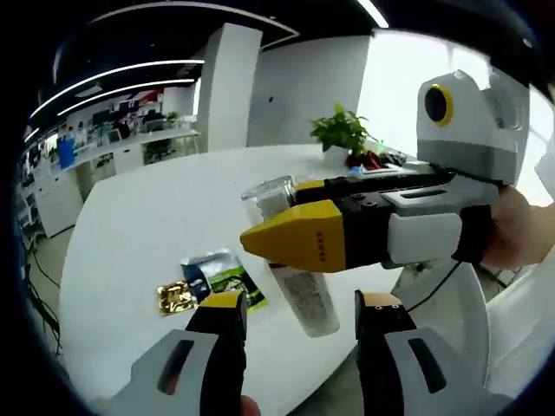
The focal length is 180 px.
What's the z-distance of point column 178, row 144 from the camera in meters?
Approx. 2.76 m

Does point column 162, row 289 lie farther from the camera than point column 381, row 121? Return a boolean.
False

Please tell me the depth of point column 280, row 84 as seen from the camera. Measure in meters.
Approx. 2.59 m

quick check: point column 149, row 269 or point column 388, row 333 closer to cam?
Point column 388, row 333

Please give distance of point column 162, row 289 from point column 388, row 333. Measure in meters.
Approx. 0.34 m

Depth estimate for point column 277, row 124, please. Measure in meters.
Approx. 2.94 m

